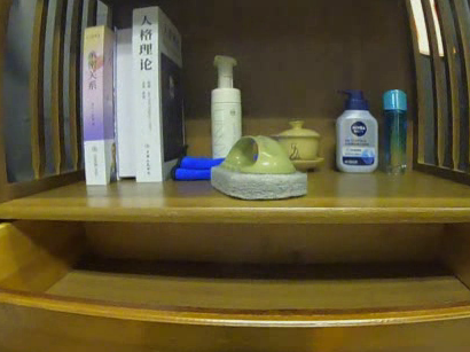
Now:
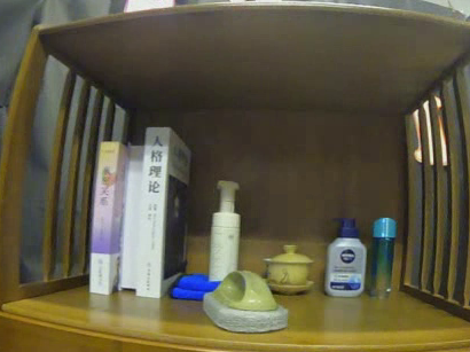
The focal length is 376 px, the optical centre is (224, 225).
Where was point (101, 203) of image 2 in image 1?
[90, 88]
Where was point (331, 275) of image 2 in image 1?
[343, 149]
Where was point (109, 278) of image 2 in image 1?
[105, 166]
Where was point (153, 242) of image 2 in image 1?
[149, 122]
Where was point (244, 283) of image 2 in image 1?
[256, 147]
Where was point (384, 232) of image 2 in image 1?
[395, 104]
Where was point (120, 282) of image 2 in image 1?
[118, 170]
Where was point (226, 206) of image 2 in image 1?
[225, 82]
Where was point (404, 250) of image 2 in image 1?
[415, 129]
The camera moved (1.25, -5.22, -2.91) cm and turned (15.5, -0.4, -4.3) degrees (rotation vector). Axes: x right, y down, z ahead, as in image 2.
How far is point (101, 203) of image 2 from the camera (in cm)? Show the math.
In image 1: (90, 88)
Lens distortion: too large to triangulate
Depth: about 49.5 cm
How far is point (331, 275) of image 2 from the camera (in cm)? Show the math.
In image 1: (343, 149)
Lens distortion: too large to triangulate
Depth: about 56.3 cm
